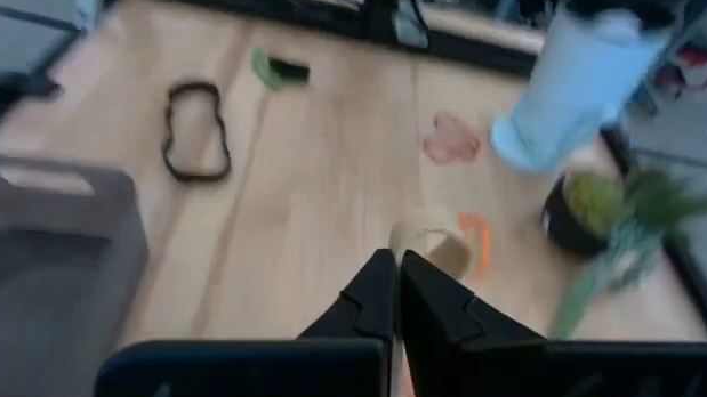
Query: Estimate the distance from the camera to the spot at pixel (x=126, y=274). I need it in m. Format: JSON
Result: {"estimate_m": 0.287}
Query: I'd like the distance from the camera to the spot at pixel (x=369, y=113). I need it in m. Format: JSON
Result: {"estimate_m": 0.471}
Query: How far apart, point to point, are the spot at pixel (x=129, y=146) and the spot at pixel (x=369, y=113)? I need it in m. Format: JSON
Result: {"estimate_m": 0.269}
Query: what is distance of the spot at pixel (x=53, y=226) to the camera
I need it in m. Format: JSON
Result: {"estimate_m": 0.294}
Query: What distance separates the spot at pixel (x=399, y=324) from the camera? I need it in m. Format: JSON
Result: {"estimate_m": 0.091}
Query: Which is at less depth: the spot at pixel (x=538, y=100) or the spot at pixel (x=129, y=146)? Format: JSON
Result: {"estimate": "spot at pixel (x=129, y=146)"}
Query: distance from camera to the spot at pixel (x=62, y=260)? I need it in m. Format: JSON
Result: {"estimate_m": 0.283}
